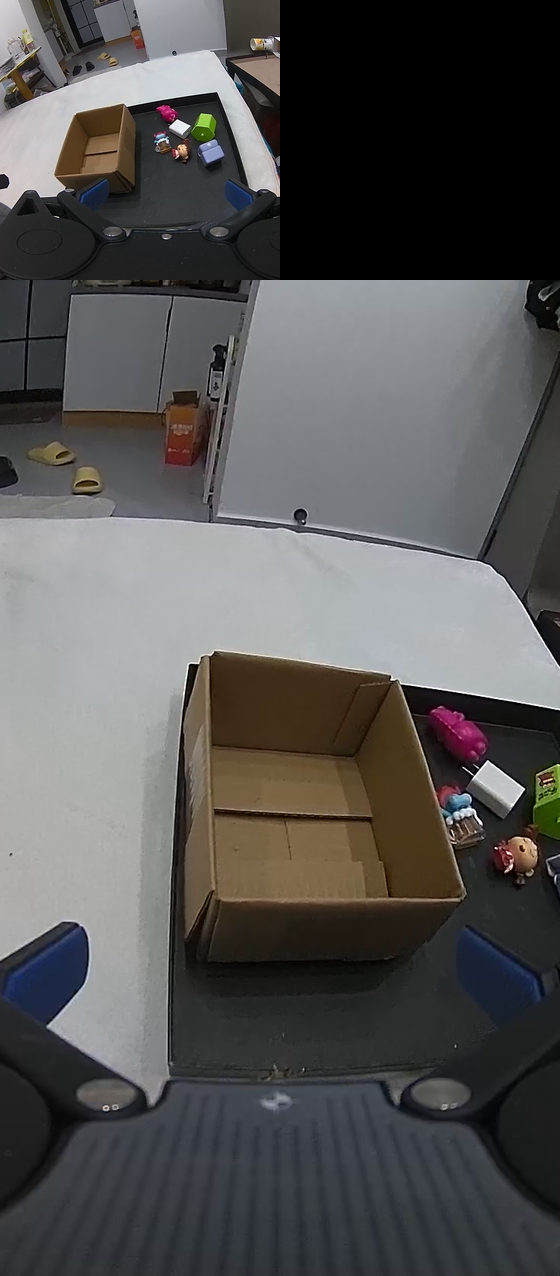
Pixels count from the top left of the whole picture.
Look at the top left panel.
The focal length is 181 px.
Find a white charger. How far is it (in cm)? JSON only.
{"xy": [180, 128], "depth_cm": 45.6}
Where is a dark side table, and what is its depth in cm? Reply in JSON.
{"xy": [265, 73], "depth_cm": 62.7}
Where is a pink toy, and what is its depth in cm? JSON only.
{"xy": [167, 113], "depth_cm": 48.0}
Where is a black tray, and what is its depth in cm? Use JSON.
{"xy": [176, 194], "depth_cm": 36.7}
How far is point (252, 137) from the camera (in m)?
0.41
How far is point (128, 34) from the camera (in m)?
2.52
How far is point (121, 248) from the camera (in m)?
0.05
